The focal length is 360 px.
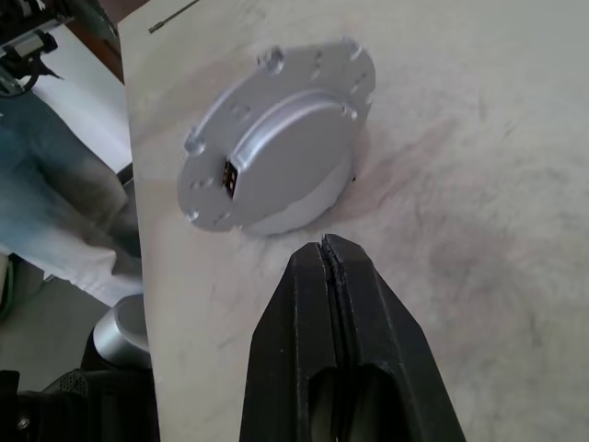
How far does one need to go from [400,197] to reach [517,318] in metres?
0.079

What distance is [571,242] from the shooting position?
0.470 feet

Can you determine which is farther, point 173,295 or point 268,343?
point 173,295

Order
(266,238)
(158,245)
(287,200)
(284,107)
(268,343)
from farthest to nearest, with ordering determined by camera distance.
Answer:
(158,245) > (266,238) > (287,200) > (284,107) > (268,343)

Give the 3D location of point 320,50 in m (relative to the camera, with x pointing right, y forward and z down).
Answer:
(0.010, 0.122, -0.058)

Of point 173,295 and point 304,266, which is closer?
point 304,266

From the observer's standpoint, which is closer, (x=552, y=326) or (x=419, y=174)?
(x=552, y=326)

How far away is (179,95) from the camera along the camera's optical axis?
38.1 centimetres

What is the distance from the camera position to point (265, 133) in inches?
5.32

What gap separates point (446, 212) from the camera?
0.577 ft

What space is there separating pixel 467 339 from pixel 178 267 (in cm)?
18.5

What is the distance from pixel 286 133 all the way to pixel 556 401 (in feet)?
0.436

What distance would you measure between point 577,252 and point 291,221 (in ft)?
0.426

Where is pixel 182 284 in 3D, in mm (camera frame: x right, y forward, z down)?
(-72, 241, 41)

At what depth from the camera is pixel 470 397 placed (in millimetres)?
135

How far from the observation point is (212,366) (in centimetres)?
19.8

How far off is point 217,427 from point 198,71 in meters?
0.345

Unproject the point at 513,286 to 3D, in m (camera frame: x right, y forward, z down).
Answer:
(0.091, 0.146, 0.026)

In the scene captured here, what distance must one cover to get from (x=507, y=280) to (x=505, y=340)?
0.025 metres

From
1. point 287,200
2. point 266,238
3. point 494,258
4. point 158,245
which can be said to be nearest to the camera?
point 494,258

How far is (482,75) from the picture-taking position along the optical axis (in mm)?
206

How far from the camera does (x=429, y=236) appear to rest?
17.4 centimetres

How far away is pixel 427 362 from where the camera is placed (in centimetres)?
6.1
